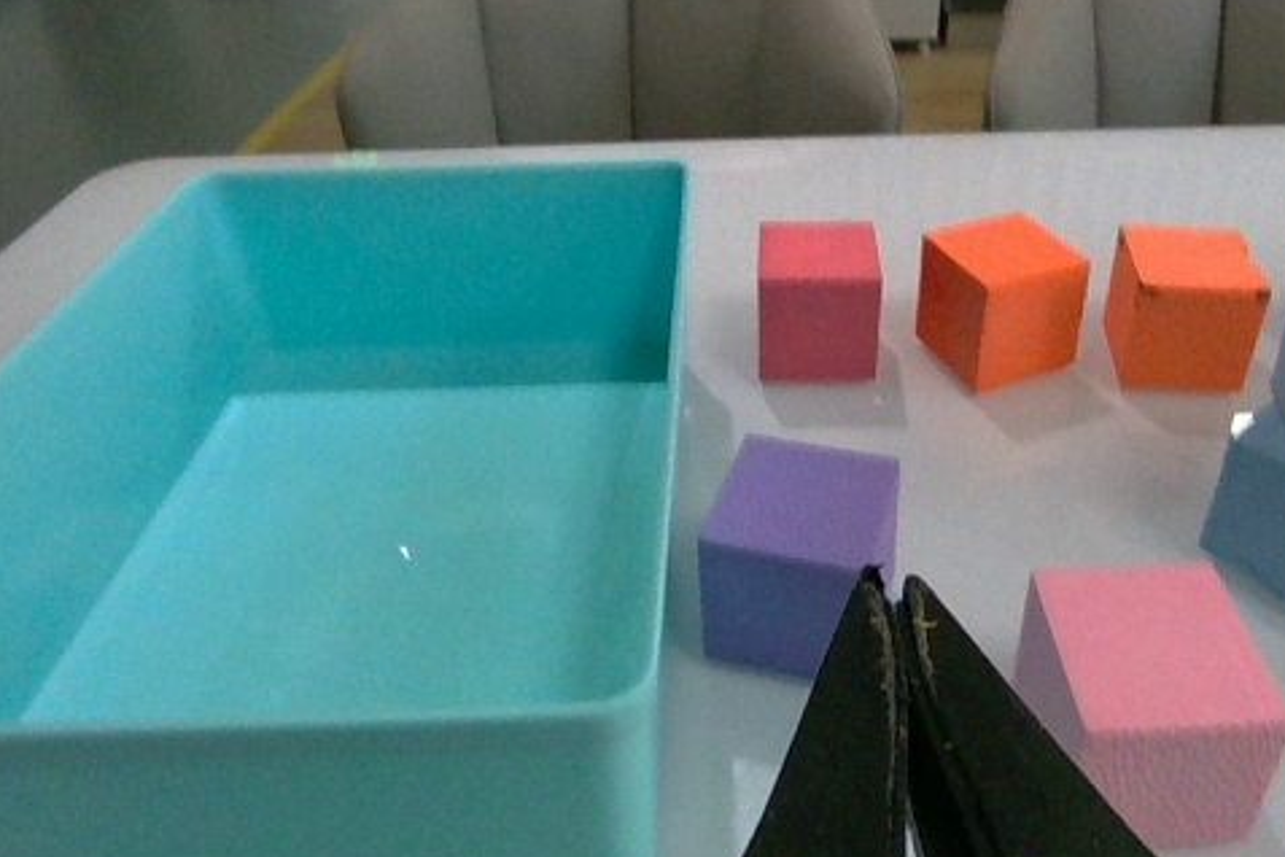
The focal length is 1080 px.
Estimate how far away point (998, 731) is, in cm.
7.7
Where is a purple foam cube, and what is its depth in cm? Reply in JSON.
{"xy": [793, 548], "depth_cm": 34.9}
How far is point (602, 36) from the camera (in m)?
0.984
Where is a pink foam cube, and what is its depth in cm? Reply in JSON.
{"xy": [1151, 696], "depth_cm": 29.9}
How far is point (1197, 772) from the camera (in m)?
0.302
